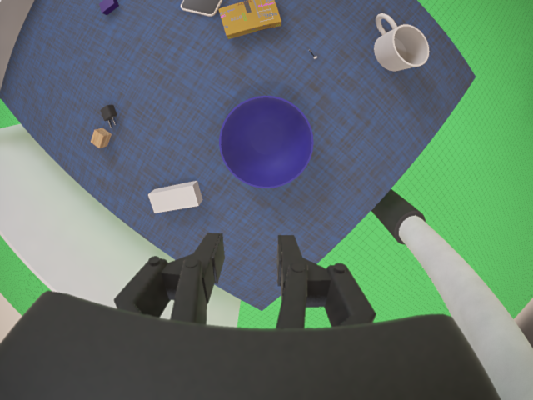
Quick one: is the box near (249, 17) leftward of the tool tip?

Yes

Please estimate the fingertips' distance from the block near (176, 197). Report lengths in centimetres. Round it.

38 cm from the fingertips.

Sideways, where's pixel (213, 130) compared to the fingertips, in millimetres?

Approximately 99 mm left.

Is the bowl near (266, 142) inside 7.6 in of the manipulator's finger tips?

No

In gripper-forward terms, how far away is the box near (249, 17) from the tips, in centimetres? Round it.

33 cm more.

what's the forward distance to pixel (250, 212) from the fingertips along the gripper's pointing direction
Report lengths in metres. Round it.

Something like 0.35 m.

